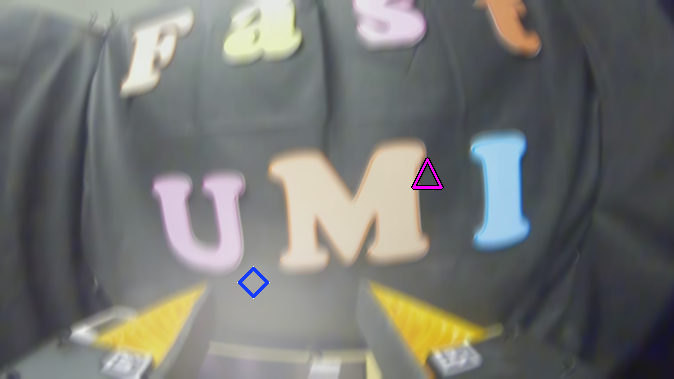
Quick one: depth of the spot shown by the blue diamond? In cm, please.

~71.0 cm.

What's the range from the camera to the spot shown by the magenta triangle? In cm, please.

~66.4 cm.

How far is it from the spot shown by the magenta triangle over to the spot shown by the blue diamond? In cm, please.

~53.8 cm.

